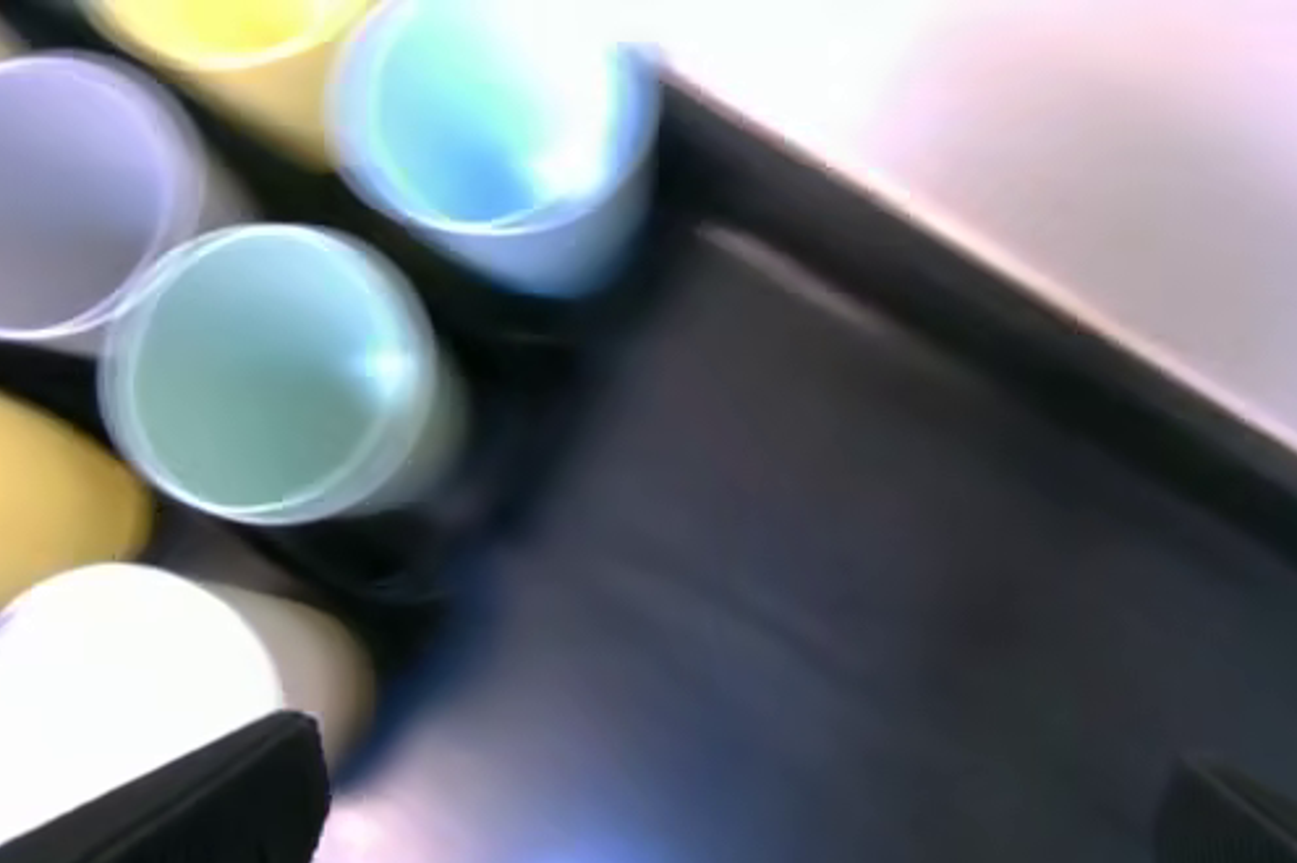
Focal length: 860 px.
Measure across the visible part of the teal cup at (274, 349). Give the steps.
Real size ≈ 6.9 cm
Edge pixels: (258, 222), (298, 523)
Size in the image = √((298 - 258)² + (523 - 222)²) = 304 px
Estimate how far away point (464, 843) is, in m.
0.281
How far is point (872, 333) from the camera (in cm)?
30.3
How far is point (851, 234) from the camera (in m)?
0.272
